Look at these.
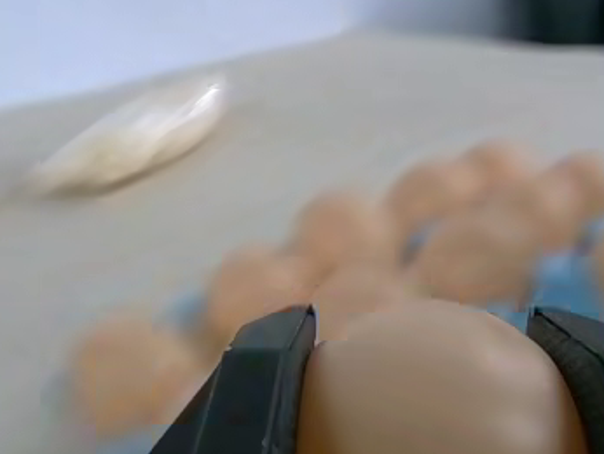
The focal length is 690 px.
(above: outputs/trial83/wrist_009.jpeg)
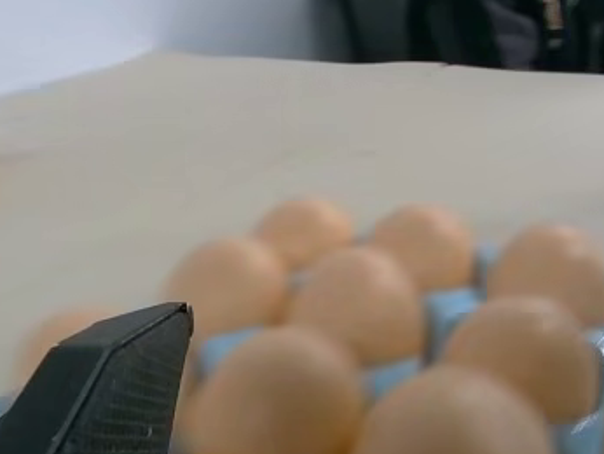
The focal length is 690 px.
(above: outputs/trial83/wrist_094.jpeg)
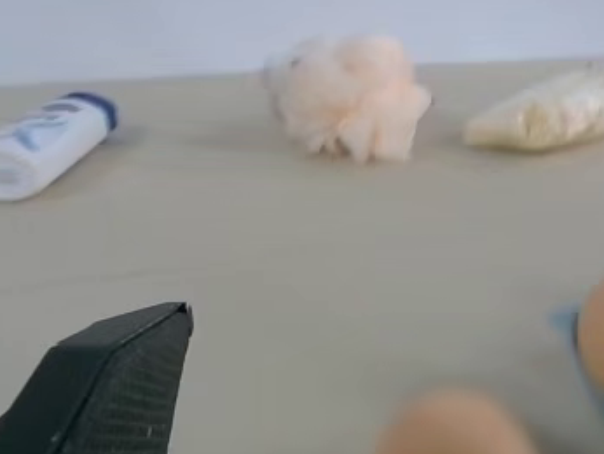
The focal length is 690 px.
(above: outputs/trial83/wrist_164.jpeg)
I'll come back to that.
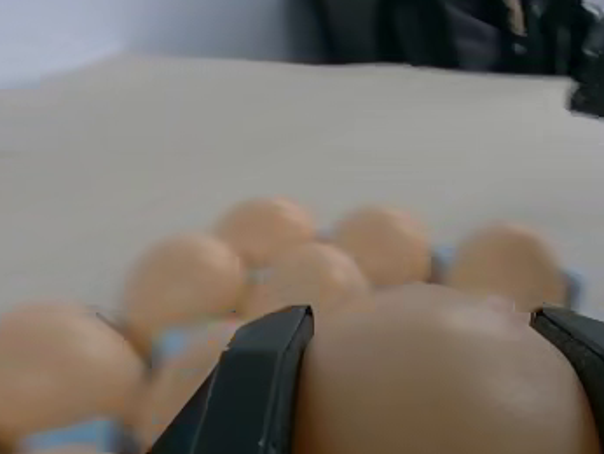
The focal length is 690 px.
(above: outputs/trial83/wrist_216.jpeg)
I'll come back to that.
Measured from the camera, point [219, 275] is 0.228 m away.
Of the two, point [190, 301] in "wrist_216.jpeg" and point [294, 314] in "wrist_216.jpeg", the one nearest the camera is point [294, 314] in "wrist_216.jpeg".
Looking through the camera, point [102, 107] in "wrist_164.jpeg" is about 0.456 m away.
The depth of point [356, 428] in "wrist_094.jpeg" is 0.148 m.
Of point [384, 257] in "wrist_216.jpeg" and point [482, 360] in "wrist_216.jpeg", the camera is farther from point [384, 257] in "wrist_216.jpeg".
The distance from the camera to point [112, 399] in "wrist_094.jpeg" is 0.075 m.
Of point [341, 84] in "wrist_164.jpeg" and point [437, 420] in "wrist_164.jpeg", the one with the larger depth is point [341, 84] in "wrist_164.jpeg".
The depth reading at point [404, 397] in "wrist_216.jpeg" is 0.073 m.
